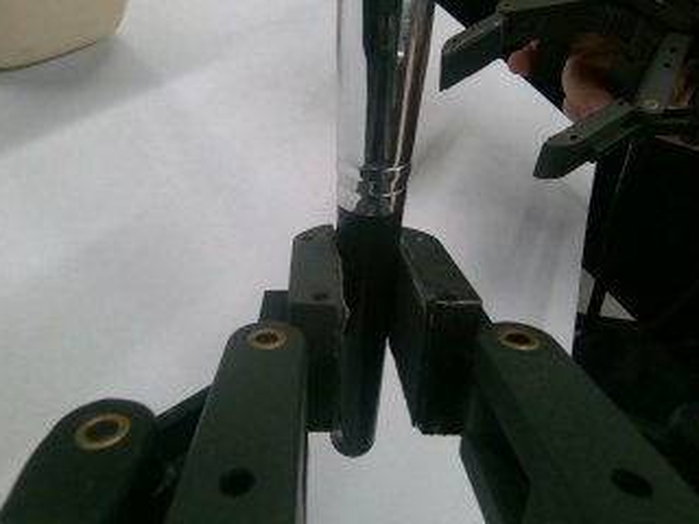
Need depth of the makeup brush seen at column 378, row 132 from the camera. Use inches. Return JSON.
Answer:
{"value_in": 3.2}
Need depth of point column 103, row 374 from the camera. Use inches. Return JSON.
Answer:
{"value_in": 5.6}
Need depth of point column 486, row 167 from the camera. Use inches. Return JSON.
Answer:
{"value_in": 13.5}
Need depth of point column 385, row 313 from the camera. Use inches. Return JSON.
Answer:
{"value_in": 3.9}
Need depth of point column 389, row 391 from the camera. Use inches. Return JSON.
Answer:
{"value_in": 7.8}
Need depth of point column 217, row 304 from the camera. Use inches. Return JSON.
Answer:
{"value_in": 6.9}
